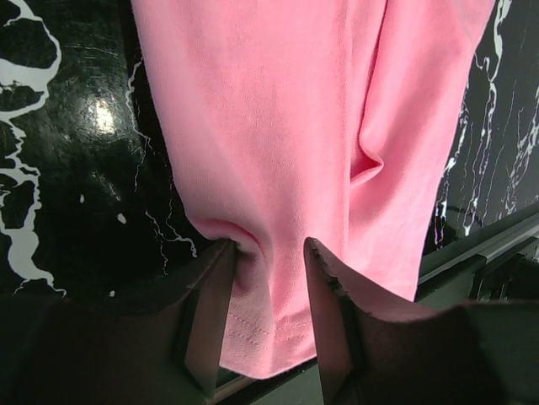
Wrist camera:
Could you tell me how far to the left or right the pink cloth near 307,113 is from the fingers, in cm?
1.8 cm to the right or so.
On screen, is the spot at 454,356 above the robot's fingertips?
No.
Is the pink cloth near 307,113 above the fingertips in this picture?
Yes.
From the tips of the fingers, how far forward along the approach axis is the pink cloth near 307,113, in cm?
4.6 cm.
